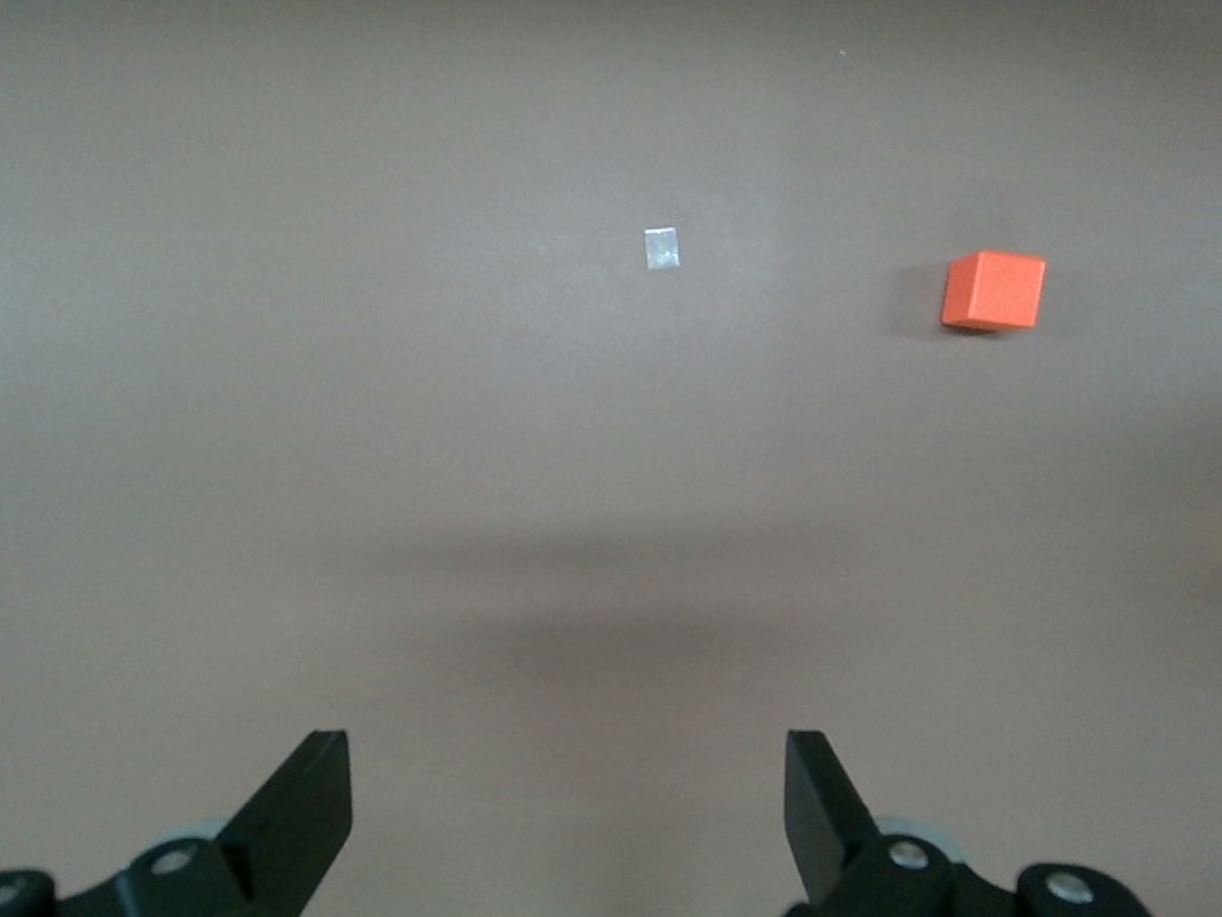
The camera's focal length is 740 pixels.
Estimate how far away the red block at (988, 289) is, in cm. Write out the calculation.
Actual span ≈ 6.4 cm
Endpoints: (947, 284), (1039, 297)
Span in pixels = √((1039 − 947)² + (297 − 284)²) = 93 px
Distance from the camera = focal length × actual span ÷ span in pixels = 740 × 6.4 ÷ 93 = 50.9 cm
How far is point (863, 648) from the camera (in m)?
0.609
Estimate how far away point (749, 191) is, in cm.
56.1
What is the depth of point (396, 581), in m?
0.603
